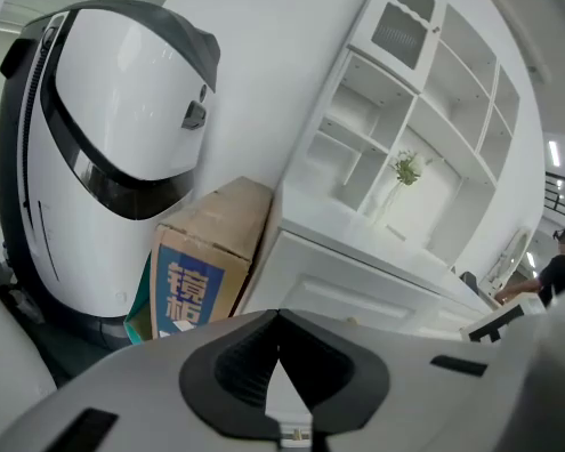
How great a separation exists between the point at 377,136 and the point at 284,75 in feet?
1.560

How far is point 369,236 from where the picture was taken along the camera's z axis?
0.375 meters

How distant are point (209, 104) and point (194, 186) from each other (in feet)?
1.426

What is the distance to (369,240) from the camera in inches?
13.45

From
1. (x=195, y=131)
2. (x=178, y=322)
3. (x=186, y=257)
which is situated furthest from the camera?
(x=195, y=131)

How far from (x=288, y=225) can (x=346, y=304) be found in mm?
180

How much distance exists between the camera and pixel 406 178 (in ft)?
2.105

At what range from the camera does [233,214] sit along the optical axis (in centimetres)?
35.2

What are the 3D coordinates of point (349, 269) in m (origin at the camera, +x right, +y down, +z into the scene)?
(0.103, 0.067, 0.250)

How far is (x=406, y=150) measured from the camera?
734mm

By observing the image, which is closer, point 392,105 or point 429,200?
point 392,105

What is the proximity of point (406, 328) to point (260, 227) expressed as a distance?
0.410 m

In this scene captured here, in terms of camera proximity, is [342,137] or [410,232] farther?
[410,232]

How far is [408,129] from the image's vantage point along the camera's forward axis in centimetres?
69.6

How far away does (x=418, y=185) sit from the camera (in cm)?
79.2

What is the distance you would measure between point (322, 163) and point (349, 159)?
134mm

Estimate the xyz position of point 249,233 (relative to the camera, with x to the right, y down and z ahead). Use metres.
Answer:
(-0.060, 0.013, 0.309)

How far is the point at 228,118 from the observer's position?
0.692 meters

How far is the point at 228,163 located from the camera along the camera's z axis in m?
0.771

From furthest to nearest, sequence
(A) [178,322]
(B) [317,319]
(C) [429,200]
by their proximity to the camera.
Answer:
(C) [429,200]
(A) [178,322]
(B) [317,319]

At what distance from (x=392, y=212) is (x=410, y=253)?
1.572 ft

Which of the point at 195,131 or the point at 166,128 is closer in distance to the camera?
the point at 166,128

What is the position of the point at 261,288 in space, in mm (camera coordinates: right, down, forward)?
(-33, 100, 266)
